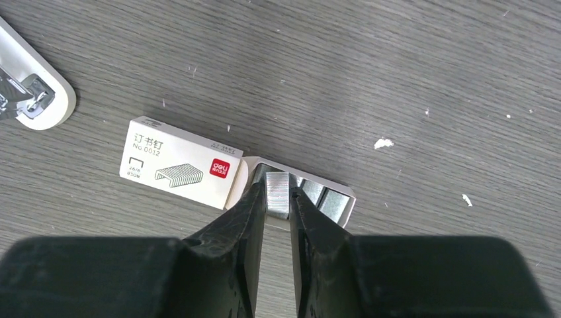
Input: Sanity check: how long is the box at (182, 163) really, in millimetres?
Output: 53
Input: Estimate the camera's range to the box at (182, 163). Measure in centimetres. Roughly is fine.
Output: 14
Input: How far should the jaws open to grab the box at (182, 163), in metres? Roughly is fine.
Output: 0.03
